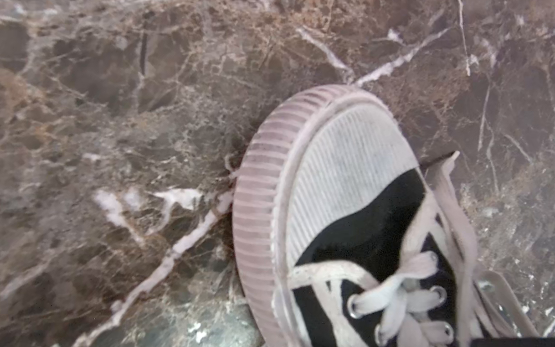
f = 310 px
Quick one: depth of the point at (83, 311)? A rough figure will do.
About 11 cm.
Work out how far the point at (296, 185) is from the camera's viewpoint. A rough figure will do.
About 12 cm.
Is the point at (537, 110) farther from the camera than the point at (401, 203)? Reply YES or NO.
YES.
The point at (401, 203) is how far from the point at (126, 84)? A rough figure will do.
About 13 cm.
Which object, the point at (451, 207) or the point at (126, 84), has more distance to the camera?
The point at (451, 207).
